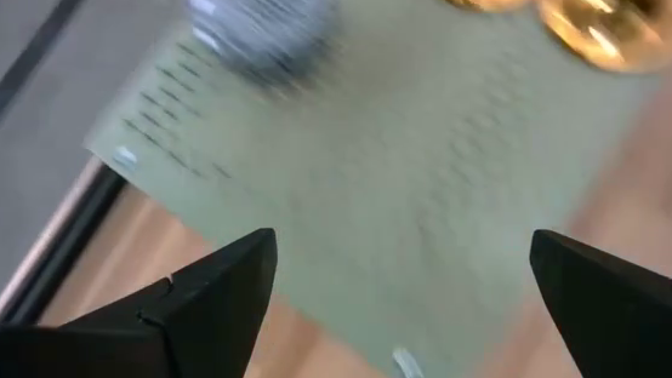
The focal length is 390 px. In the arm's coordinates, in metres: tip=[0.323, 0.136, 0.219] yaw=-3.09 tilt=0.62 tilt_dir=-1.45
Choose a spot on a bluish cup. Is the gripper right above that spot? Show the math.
Bluish cup: pixel (260, 10)
Spot straight below the gripper: (402, 260)
Gap right in the image ≈ -0.057 m
Gap up in the image ≈ 0.097 m
Image right, in the arm's axes = (cos(yaw), sin(yaw)) = (cos(-3.09), sin(-3.09)) = (-0.999, -0.052)
Image up, in the arm's axes = (-sin(yaw), cos(yaw)) = (0.052, -0.999)
Move = gap right · image right + gap up · image up = -0.057 · (-0.999, -0.052) + 0.097 · (0.052, -0.999) = (0.062, -0.094) m
New position = tip + move = (0.323, 0.136) + (0.062, -0.094) = (0.385, 0.042) m
Distance to move = √(0.062² + (-0.094)²) = 0.113 m
Lined up (within 0.02 m)? 0.113 ≥ 0.02, so no
